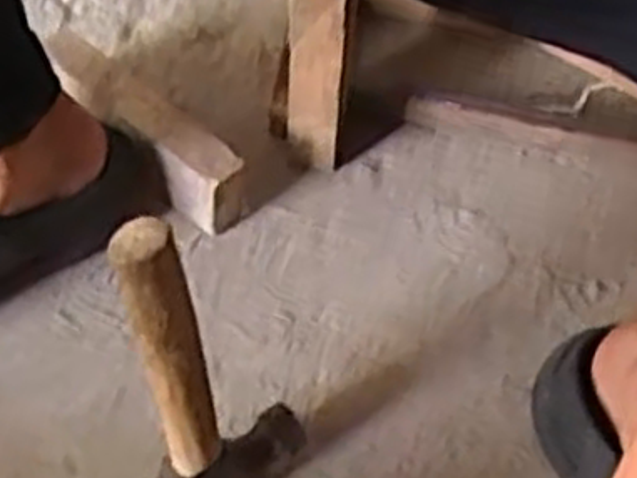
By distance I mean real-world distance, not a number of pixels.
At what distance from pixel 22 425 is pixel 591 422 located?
12.62 inches

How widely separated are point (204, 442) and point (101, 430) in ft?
0.353

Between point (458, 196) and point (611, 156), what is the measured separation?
0.106 meters

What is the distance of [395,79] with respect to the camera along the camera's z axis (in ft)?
2.845

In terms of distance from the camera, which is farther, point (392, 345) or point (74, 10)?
point (74, 10)

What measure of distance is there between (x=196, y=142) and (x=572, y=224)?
0.251 meters

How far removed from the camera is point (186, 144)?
0.761 metres

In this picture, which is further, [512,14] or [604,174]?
[604,174]

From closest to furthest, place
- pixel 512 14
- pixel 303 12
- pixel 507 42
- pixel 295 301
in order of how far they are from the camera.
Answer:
pixel 512 14 < pixel 303 12 < pixel 295 301 < pixel 507 42

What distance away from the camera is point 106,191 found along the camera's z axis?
0.758 meters

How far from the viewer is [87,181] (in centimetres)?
73.4

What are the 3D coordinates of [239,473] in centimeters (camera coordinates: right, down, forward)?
(-4.3, 12.8, 67.3)

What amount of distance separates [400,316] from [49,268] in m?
0.219

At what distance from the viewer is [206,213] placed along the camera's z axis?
76.8 cm

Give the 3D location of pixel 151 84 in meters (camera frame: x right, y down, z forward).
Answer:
(-0.117, -0.108, 0.848)

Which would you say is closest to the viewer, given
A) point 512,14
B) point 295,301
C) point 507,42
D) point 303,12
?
point 512,14

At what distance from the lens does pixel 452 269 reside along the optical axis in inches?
30.78

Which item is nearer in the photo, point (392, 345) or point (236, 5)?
point (392, 345)

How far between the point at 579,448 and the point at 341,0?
27.7cm

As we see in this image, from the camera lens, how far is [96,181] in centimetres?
73.8

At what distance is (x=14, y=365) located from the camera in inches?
28.66

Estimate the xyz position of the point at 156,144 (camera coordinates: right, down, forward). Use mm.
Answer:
(-101, -59, 760)

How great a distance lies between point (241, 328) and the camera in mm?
754
